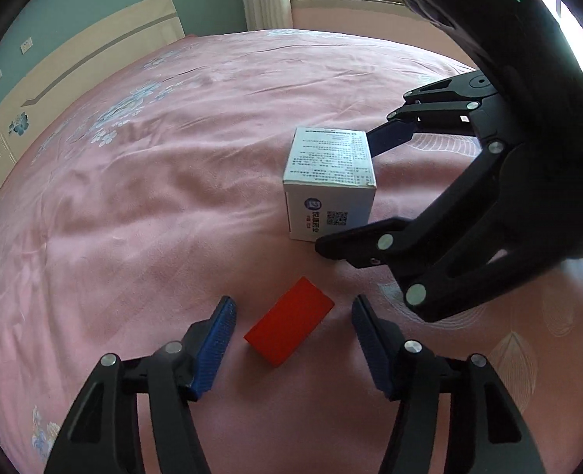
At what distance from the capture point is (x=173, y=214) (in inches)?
6.27

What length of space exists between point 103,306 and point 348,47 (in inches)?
23.10

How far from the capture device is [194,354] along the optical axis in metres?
0.071

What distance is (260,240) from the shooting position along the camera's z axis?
138mm

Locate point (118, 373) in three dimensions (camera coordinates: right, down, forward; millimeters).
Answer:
(-58, 45, 54)

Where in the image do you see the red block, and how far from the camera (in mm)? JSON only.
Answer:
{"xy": [289, 326], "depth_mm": 95}

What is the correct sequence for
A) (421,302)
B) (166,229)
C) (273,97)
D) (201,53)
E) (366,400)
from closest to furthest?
(421,302)
(366,400)
(166,229)
(273,97)
(201,53)

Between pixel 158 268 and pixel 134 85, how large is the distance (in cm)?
72.1

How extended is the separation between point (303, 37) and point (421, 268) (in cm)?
70.5

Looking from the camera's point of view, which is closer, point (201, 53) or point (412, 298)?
point (412, 298)

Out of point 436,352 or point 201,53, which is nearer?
point 436,352

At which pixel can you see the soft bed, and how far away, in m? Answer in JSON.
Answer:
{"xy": [138, 216], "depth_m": 0.163}

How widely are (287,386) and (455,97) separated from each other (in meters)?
0.182

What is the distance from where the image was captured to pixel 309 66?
12.00 inches

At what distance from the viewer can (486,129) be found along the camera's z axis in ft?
0.218

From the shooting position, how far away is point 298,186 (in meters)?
0.105

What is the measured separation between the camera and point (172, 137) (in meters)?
0.214

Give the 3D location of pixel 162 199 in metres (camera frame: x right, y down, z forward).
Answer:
(-0.103, -0.030, 0.169)

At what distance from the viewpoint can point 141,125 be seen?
10.10 inches
